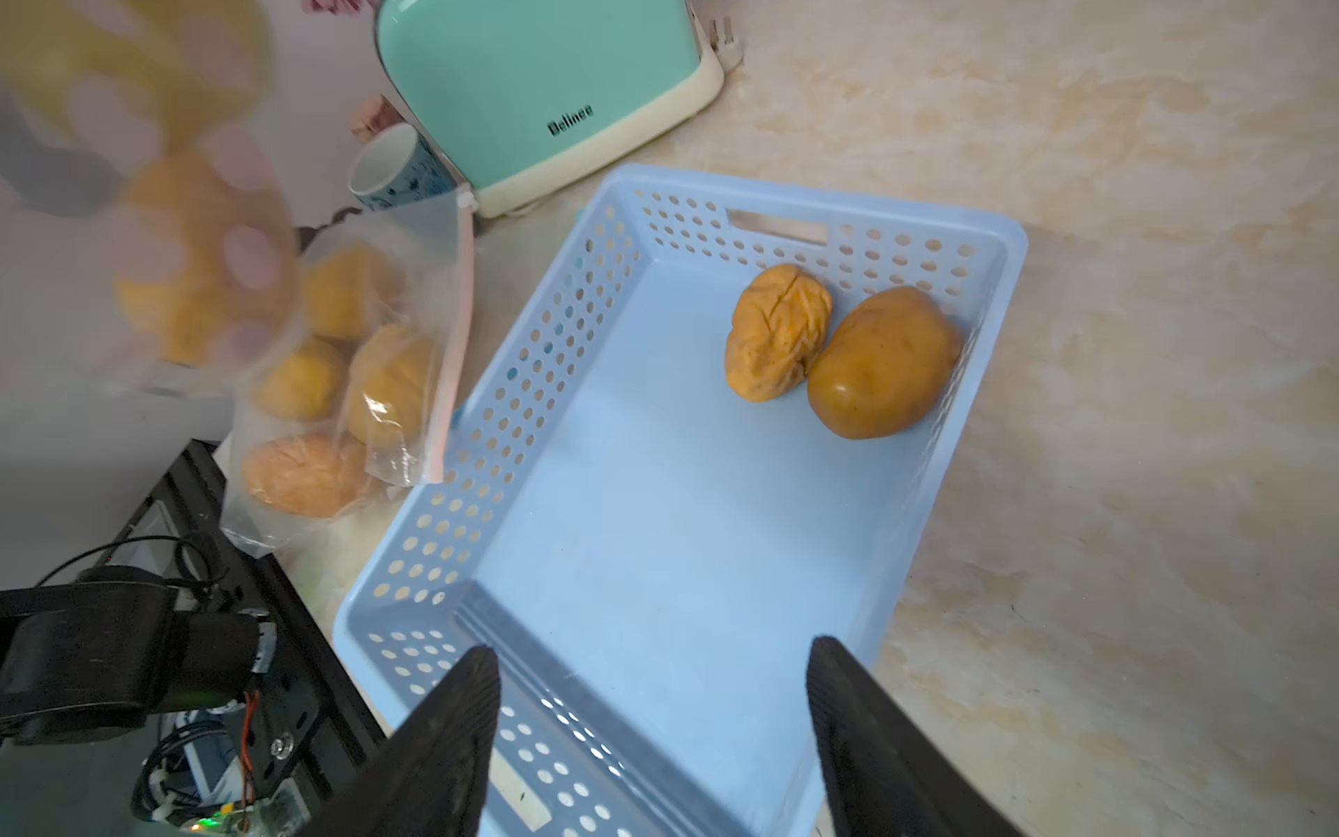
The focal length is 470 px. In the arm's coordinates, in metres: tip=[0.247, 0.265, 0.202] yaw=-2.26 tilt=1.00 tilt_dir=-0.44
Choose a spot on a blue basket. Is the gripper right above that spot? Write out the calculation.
Blue basket: at (653, 530)
Going straight down, the gripper lands at: (781, 673)
Offset right in the image ≈ -0.074 m
Offset up in the image ≈ 0.077 m
Image right, in the arm's axes = (cos(yaw), sin(yaw)) = (cos(-2.26), sin(-2.26)) = (-0.636, -0.772)
Image up, in the arm's axes = (-sin(yaw), cos(yaw)) = (0.772, -0.636)
Move = offset right × image right + offset up × image up = -0.074 × (-0.636, -0.772) + 0.077 × (0.772, -0.636) = (0.107, 0.008) m
Goal = tip + move = (0.247, 0.265) + (0.107, 0.008) = (0.354, 0.273) m
Length of the move = √(0.107² + 0.008²) = 0.107 m
Lined up (within 0.02 m)? 0.107 ≥ 0.02, so no
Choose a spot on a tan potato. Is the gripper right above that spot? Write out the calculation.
Tan potato: at (881, 373)
Going straight down, the gripper lands at: (781, 673)
Offset right in the image ≈ 0.073 m
Offset up in the image ≈ 0.129 m
Image right, in the arm's axes = (cos(yaw), sin(yaw)) = (cos(-2.26), sin(-2.26)) = (-0.636, -0.772)
Image up, in the arm's axes = (-sin(yaw), cos(yaw)) = (0.772, -0.636)
Move = offset right × image right + offset up × image up = 0.073 × (-0.636, -0.772) + 0.129 × (0.772, -0.636) = (0.053, -0.138) m
Goal = tip + move = (0.247, 0.265) + (0.053, -0.138) = (0.300, 0.127) m
Length of the move = √(0.053² + (-0.138)²) = 0.148 m
Lined up (within 0.02 m)? 0.148 ≥ 0.02, so no
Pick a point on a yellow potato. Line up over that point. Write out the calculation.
Yellow potato: at (783, 312)
Going straight down, the gripper lands at: (781, 673)
Offset right in the image ≈ 0.029 m
Offset up in the image ≈ 0.177 m
Image right, in the arm's axes = (cos(yaw), sin(yaw)) = (cos(-2.26), sin(-2.26)) = (-0.636, -0.772)
Image up, in the arm's axes = (-sin(yaw), cos(yaw)) = (0.772, -0.636)
Move = offset right × image right + offset up × image up = 0.029 × (-0.636, -0.772) + 0.177 × (0.772, -0.636) = (0.118, -0.135) m
Goal = tip + move = (0.247, 0.265) + (0.118, -0.135) = (0.365, 0.130) m
Length of the move = √(0.118² + (-0.135)²) = 0.179 m
Lined up before the move (within 0.02 m)? 0.179 ≥ 0.02, so no
